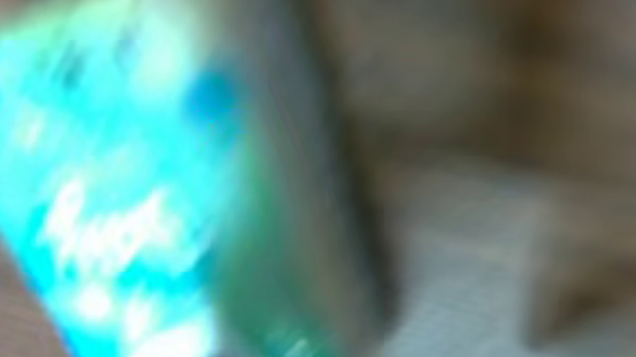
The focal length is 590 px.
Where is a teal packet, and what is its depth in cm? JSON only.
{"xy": [127, 102], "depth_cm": 7.4}
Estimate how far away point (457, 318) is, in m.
0.11
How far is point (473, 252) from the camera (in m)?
0.10
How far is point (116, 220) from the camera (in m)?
0.08
